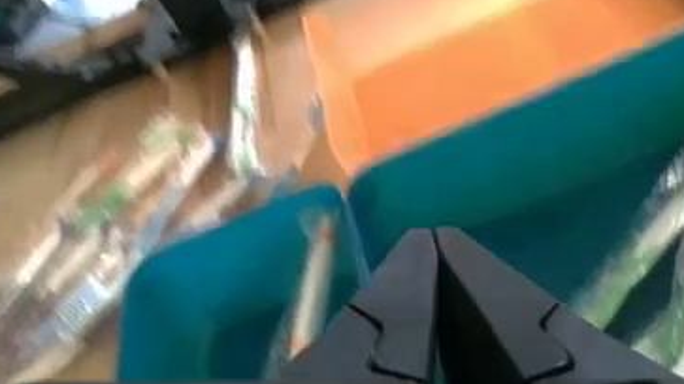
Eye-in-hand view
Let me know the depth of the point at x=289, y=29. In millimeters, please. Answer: 562
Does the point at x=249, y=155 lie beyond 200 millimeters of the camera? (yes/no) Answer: Yes.
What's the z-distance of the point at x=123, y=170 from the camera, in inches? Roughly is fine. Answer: 20
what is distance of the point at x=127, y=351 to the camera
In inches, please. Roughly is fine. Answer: 12
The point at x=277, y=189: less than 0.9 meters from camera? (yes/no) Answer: Yes.
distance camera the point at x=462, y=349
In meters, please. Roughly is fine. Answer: 0.08
